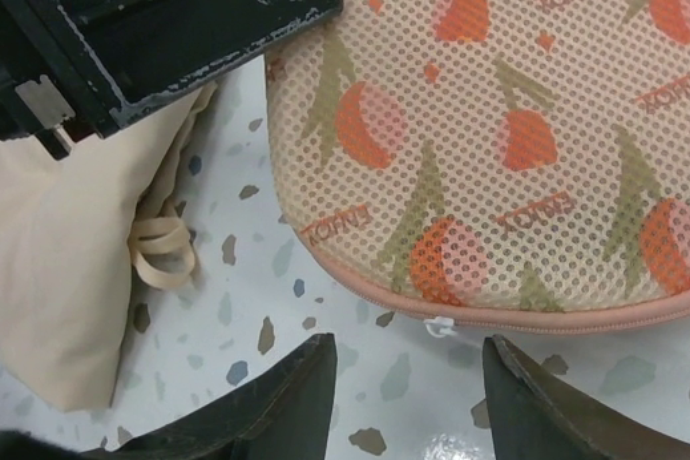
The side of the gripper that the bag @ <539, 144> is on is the right.
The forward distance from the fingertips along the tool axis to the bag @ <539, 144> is 5.1 centimetres.
